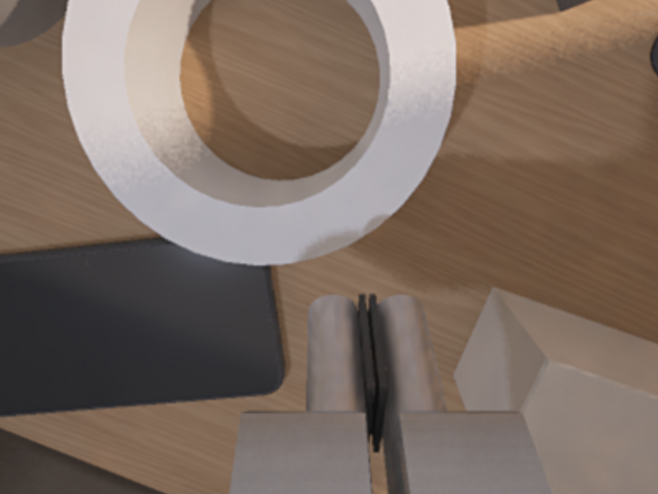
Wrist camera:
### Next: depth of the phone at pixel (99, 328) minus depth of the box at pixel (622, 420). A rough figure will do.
around 5 centimetres

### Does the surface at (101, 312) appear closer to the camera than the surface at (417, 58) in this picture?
no

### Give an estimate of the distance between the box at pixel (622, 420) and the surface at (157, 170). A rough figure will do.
around 16 centimetres

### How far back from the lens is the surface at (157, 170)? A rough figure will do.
around 15 centimetres

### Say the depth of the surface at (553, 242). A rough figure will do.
around 20 centimetres

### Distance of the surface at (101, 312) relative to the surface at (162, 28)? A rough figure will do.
around 11 centimetres

